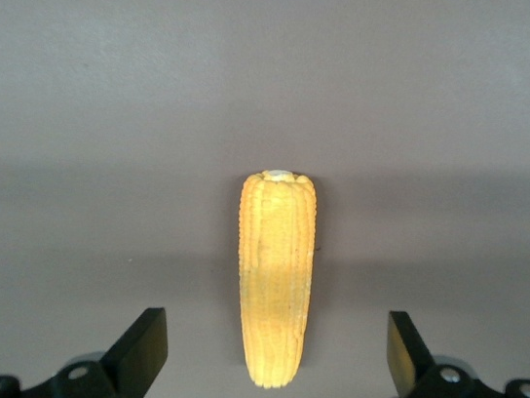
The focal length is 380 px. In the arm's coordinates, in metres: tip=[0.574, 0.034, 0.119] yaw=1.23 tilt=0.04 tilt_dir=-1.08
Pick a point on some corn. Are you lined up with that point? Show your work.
Corn: at (278, 202)
Spot straight below the gripper: (290, 259)
Gap right in the picture ≈ -0.007 m
Gap up in the picture ≈ 0.037 m
Picture right, in the arm's axes = (cos(yaw), sin(yaw)) = (cos(1.23), sin(1.23)) = (0.334, 0.942)
Picture up, in the arm's axes = (-sin(yaw), cos(yaw)) = (-0.942, 0.334)
Move = gap right * picture right + gap up * picture up = -0.007 * (0.334, 0.942) + 0.037 * (-0.942, 0.334) = (-0.037, 0.006) m
Target = tip + move = (0.574, 0.034) + (-0.037, 0.006) = (0.537, 0.040) m
Length of the move = sqrt((-0.037)^2 + 0.006^2) = 0.037 m
Lined up (within 0.02 m)? 0.037 >= 0.02, so no
